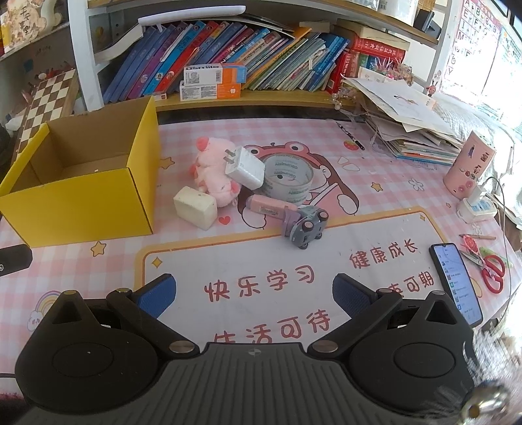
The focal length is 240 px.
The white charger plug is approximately 6 centimeters in width.
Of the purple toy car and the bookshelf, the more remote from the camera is the bookshelf.
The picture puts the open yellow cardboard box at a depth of 25 centimeters.
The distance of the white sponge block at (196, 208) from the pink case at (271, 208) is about 10 centimeters.
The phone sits 28 centimeters from the camera.
